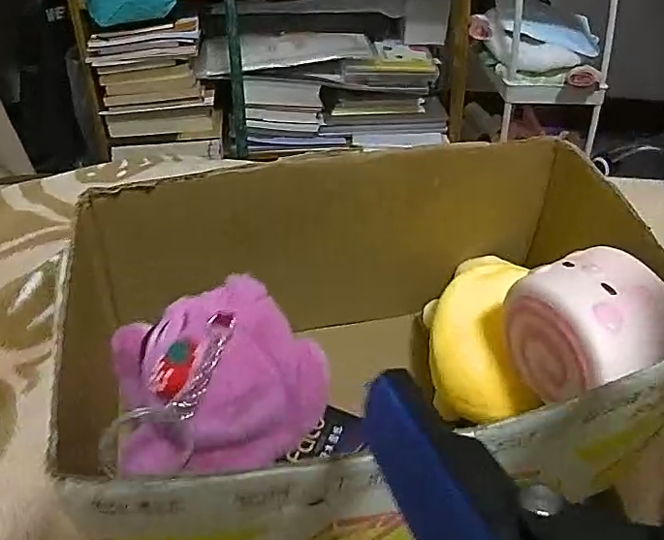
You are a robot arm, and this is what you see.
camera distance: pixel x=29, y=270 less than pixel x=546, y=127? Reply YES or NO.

YES

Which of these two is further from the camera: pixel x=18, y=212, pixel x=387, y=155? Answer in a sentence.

Comparing how far pixel x=18, y=212 and pixel x=387, y=155 are from the camera, the farther is pixel x=18, y=212.

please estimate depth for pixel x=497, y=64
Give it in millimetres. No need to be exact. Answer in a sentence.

Pixel x=497, y=64 is at a depth of 919 millimeters.

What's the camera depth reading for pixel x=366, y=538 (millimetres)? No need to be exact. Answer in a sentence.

The distance from the camera to pixel x=366, y=538 is 209 millimeters.

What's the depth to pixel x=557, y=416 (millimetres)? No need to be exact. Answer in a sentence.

Pixel x=557, y=416 lies at roughly 178 millimeters from the camera.

